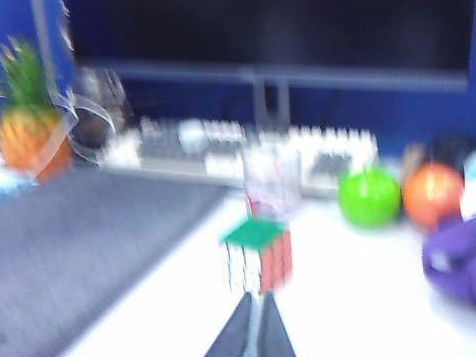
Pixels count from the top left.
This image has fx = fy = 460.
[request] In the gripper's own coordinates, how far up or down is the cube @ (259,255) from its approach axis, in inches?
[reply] 10 inches down
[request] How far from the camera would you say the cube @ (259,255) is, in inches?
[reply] around 17 inches
